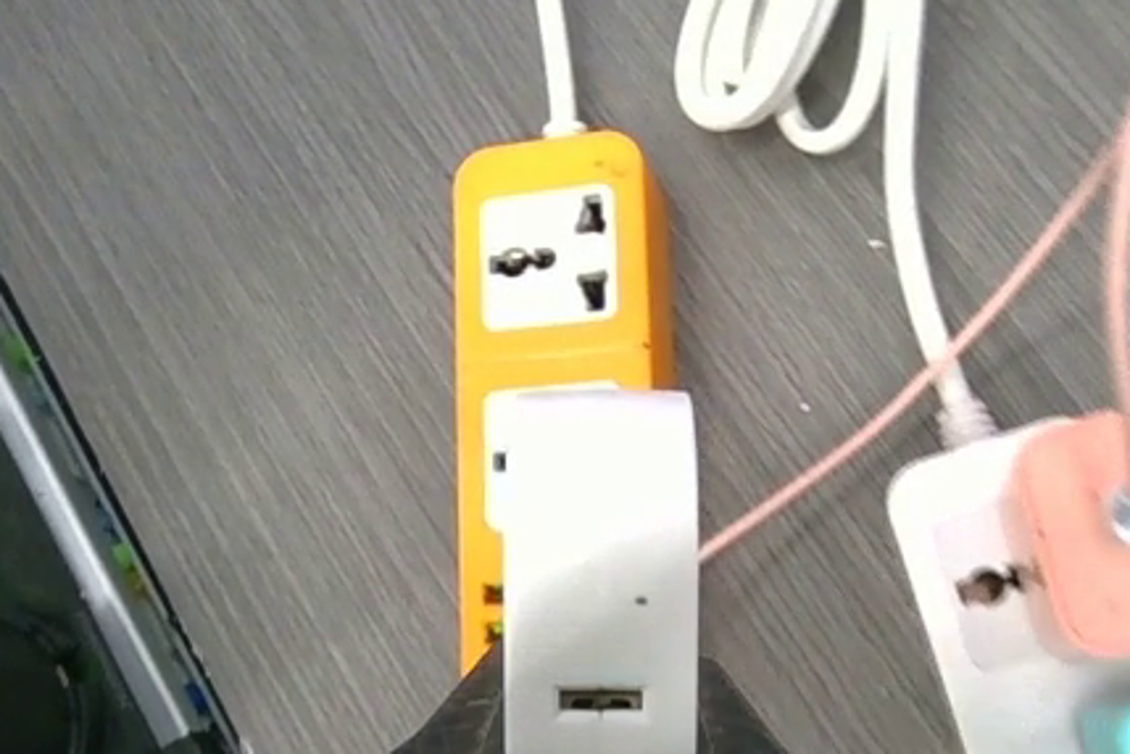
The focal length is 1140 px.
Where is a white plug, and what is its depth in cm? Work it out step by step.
Pixel: (593, 518)
Opposite edges: (507, 722), (694, 722)
Size in pixels = 694 - 507 = 187 px
Actual size ≈ 1.7 cm
Distance from the camera = focal length * actual size / size in pixels = 1140 * 1.7 / 187 = 10.4 cm
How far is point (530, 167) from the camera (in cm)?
28.2
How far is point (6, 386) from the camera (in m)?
0.346
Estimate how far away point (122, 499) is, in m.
0.334
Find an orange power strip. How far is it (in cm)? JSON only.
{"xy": [567, 257], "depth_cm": 27.8}
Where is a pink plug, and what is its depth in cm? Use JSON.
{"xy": [1120, 539], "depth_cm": 20.0}
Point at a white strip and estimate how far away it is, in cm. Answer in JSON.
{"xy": [981, 599], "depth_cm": 24.6}
